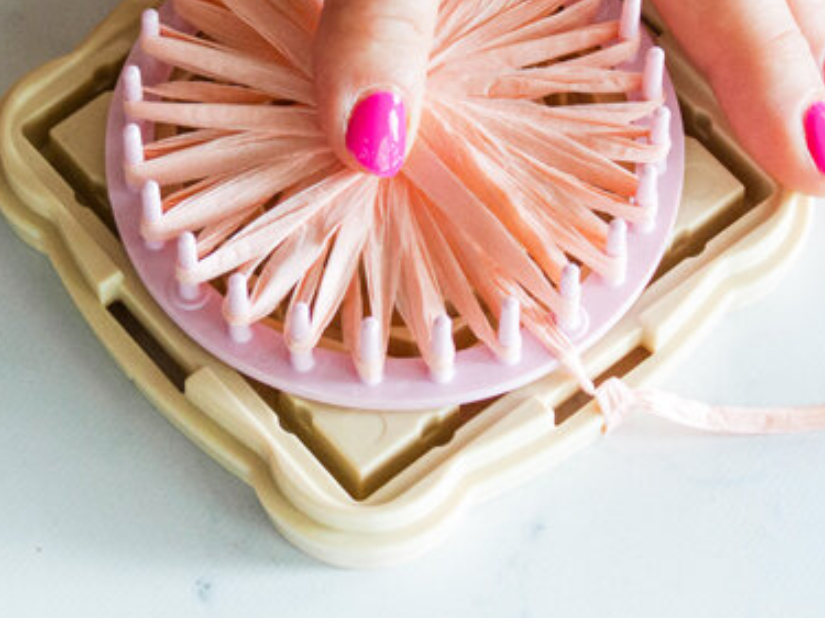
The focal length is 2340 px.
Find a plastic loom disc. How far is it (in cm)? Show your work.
Pixel: (397, 368)
Opposite edges: (150, 289), (669, 232)
Size in pixels = √((669 - 150)² + (289 - 232)²) = 522 px
Real size ≈ 6.9 cm
Depth = focal length × real size / size in pixels = 2340 × 6.9 / 522 = 30.9 cm
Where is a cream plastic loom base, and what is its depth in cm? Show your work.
Pixel: (355, 449)
Opposite edges: (18, 232), (691, 344)
Size in pixels = √((691 - 18)² + (344 - 232)²) = 682 px
Real size ≈ 9.2 cm
Depth = focal length × real size / size in pixels = 2340 × 9.2 / 682 = 31.6 cm
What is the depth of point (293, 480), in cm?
30.3
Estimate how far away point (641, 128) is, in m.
0.321
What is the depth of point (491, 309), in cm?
31.3
